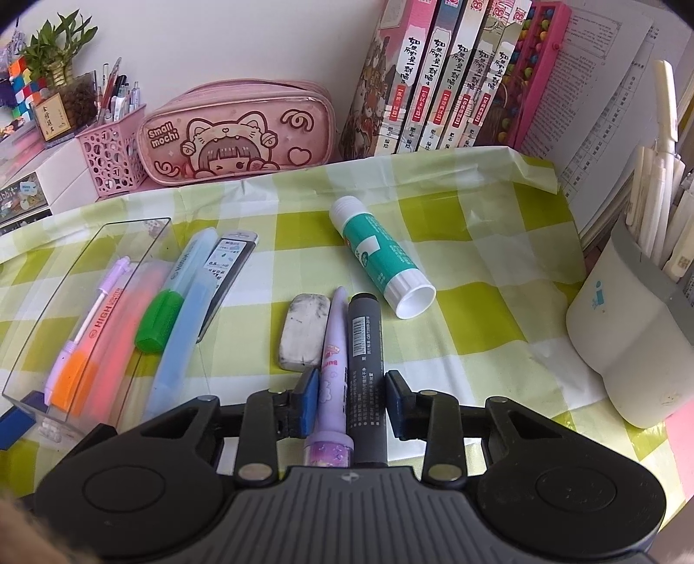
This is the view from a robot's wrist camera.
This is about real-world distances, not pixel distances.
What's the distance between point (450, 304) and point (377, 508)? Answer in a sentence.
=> A string stretched from point (450, 304) to point (377, 508) would measure 18.5 centimeters.
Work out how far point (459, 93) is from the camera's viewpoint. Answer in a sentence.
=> From the lens, point (459, 93) is about 21.1 centimeters away.
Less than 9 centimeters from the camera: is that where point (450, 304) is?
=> no
